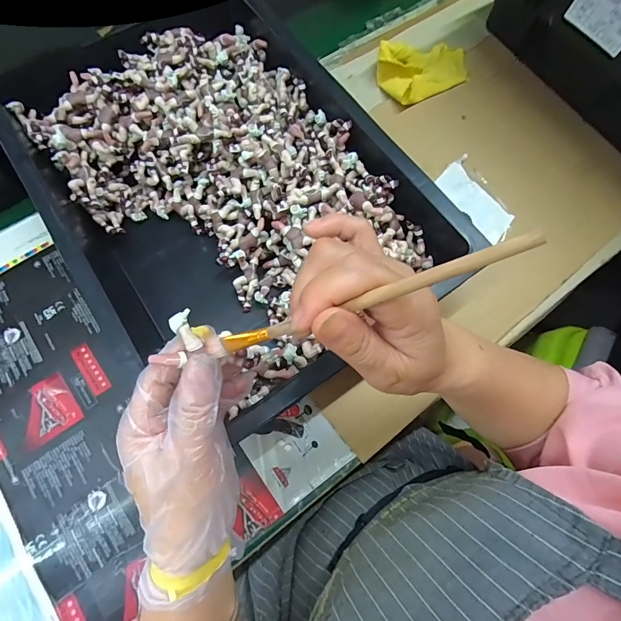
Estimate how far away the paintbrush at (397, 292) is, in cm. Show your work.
Opposite edges: (220, 347), (543, 238)
Actual size parallel to the image plane ≈ 15.7 cm
Apparent size = √((543 − 220)² + (347 − 238)²) = 341 px
Focal length ≈ 360 px
Distance = focal length × actual size / apparent size = 360 × 15.7 / 341 = 16.6 cm
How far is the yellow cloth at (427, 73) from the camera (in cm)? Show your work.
Opposite edges: (376, 73), (467, 73)
Actual size parallel to the image plane ≈ 12.1 cm
Apparent size = 467 − 376 = 91 px
Distance = focal length × actual size / apparent size = 360 × 12.1 / 91 = 47.9 cm
